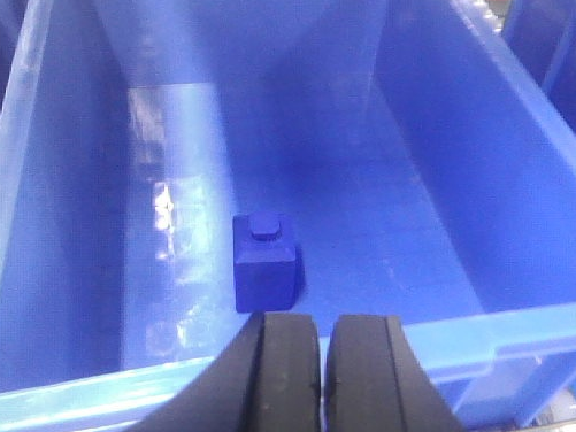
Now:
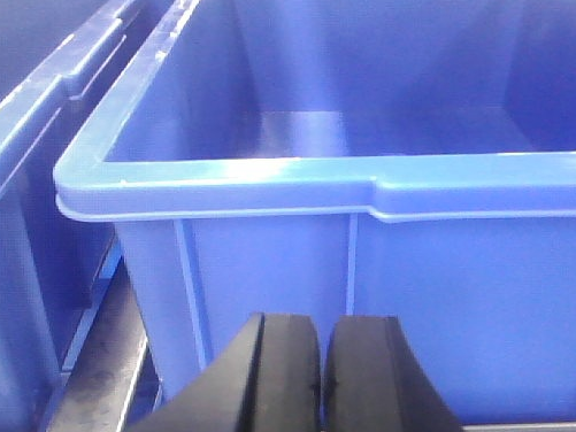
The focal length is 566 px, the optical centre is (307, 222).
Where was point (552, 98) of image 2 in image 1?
[413, 92]
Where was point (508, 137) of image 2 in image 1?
[377, 116]
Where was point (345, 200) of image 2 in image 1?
hidden
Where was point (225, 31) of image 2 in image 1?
[80, 34]
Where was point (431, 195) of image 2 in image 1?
hidden
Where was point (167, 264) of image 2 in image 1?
out of view
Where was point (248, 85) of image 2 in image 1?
[114, 68]
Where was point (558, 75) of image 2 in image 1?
[418, 72]
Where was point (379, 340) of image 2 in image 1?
on the gripper
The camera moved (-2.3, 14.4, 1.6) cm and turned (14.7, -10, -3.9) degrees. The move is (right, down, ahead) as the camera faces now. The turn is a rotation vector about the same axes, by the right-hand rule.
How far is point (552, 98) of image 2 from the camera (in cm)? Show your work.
Match in image 1: (413, 92)
Lens distortion: small
Corrected for the turn = (413, 92) rotated by (-14.7, 10, 3.9) degrees = (520, 248)
Disparity in y = 248 - 98 = 150 px
Pixels from centre = 248 - 222 = 26 px
Depth = (focal length * move down - pixels from centre * move ahead) / disparity = (566 * 14.4 - 26 * 1.6) / 150 = (8150.4 - 41.6) / 150 = 8108.8 / 150 = 54.1 cm
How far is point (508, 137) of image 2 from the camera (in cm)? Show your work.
Match in image 1: (377, 116)
Lens distortion: small
Corrected for the turn = (377, 116) rotated by (-14.7, 10, 3.9) degrees = (482, 270)
Disparity in y = 270 - 137 = 133 px
Pixels from centre = 270 - 222 = 48 px
Depth = (focal length * move down - pixels from centre * move ahead) / disparity = (566 * 14.4 - 48 * 1.6) / 133 = (8150.4 - 76.8) / 133 = 8073.6 / 133 = 60.7 cm
